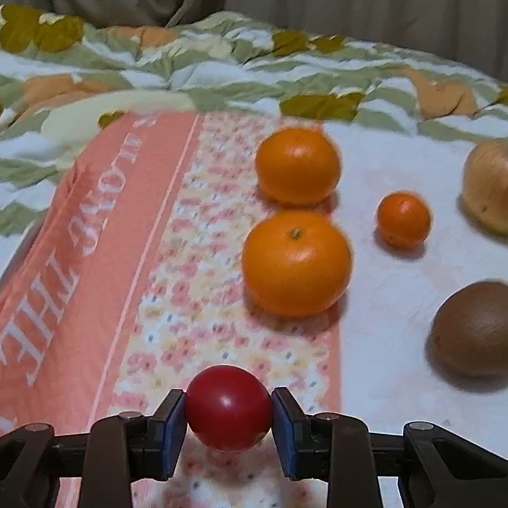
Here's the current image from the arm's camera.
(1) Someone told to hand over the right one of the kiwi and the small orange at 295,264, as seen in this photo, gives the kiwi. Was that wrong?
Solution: no
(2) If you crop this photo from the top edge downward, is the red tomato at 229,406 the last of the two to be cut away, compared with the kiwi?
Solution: yes
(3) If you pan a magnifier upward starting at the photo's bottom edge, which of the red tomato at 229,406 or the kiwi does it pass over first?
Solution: the red tomato
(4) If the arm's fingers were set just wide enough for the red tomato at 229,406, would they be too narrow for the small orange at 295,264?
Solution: yes
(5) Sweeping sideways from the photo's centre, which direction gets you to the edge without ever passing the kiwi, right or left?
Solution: left
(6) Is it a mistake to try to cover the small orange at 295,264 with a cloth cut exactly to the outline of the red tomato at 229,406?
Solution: yes
